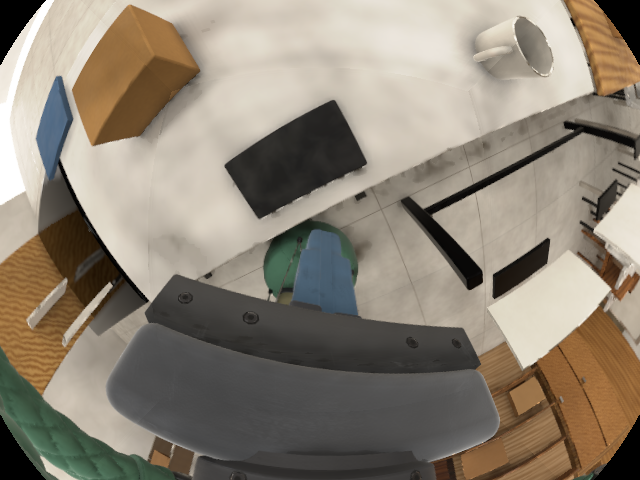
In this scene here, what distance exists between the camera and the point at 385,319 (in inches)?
62.17

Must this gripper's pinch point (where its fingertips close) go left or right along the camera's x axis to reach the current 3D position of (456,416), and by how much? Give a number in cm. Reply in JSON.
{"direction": "right", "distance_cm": 3.5}

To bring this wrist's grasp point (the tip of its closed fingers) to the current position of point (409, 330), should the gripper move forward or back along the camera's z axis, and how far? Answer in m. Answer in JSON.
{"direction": "back", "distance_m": 0.087}

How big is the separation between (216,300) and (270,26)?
0.336m

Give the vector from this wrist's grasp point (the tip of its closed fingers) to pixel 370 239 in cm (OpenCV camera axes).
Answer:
(29.2, -0.5, 110.0)

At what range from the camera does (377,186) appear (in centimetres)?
110.3

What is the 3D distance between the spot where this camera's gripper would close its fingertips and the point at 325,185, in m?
0.170

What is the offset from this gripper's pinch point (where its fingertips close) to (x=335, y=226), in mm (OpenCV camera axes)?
(85, -78, 1068)

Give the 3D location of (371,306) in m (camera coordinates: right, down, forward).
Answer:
(0.373, 0.481, 1.510)

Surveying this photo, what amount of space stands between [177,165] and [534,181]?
191.8cm

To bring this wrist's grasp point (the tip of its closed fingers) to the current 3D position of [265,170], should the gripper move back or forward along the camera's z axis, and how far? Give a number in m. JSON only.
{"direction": "forward", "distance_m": 0.133}

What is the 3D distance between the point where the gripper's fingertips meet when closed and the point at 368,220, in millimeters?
1084

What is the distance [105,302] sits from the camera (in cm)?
57.0

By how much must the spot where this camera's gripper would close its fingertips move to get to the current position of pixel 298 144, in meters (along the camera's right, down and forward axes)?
(-0.030, -0.128, 0.116)

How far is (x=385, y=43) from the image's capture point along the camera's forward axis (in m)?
0.201

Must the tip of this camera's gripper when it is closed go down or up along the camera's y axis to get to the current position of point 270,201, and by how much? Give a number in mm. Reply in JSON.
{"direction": "up", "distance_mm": 58}

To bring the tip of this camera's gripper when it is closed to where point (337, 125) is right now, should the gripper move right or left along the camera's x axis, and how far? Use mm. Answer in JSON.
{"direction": "right", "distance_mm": 21}

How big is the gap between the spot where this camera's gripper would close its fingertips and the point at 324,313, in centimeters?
9.0

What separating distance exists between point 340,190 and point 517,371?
301.3 centimetres

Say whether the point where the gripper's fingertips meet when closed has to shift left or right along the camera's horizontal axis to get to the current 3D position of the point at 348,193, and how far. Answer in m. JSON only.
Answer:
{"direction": "right", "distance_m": 0.039}
